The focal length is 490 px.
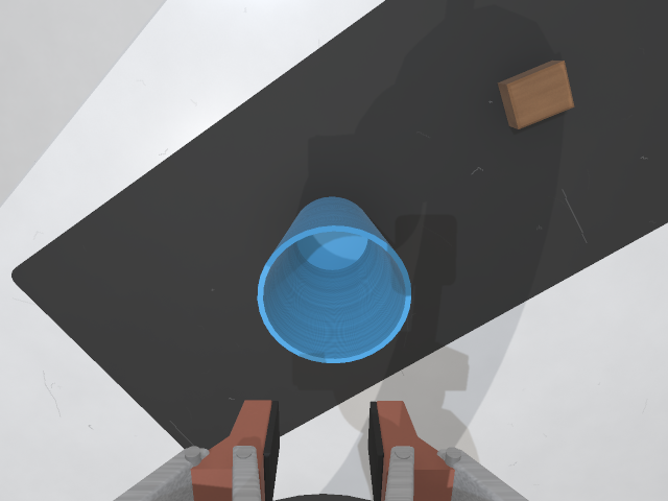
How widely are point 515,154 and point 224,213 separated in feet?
0.665

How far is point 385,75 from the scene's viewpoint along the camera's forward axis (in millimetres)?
307

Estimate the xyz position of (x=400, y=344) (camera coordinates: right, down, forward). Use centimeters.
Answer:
(5.2, 7.4, 38.2)

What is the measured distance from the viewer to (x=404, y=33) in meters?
0.299

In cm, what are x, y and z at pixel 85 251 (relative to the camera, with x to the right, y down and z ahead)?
(-17.8, 0.0, 34.8)

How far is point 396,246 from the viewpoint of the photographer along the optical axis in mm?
351

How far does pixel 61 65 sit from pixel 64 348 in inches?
35.13

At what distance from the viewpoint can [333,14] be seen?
0.965 ft

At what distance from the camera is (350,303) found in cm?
31.3

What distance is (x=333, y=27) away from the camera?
0.297m

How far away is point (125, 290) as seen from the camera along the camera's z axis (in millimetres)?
360

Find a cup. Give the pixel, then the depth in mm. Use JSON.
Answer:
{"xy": [334, 285], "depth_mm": 335}

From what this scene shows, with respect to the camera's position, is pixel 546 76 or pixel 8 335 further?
pixel 8 335

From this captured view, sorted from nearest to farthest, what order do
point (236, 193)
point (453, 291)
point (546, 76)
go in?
1. point (546, 76)
2. point (236, 193)
3. point (453, 291)

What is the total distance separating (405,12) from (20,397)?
409 millimetres

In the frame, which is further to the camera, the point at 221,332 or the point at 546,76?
the point at 221,332

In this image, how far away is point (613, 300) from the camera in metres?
0.371

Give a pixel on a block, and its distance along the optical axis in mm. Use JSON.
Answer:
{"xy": [537, 94], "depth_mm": 294}

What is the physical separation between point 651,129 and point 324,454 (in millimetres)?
354
